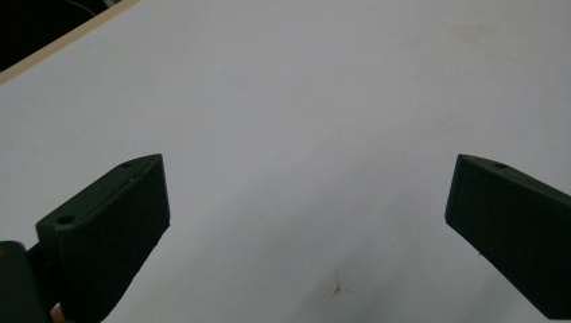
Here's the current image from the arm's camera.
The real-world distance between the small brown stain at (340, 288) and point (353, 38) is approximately 18.8cm.
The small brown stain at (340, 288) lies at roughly 14.1cm from the camera.
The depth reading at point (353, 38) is 23.4cm.
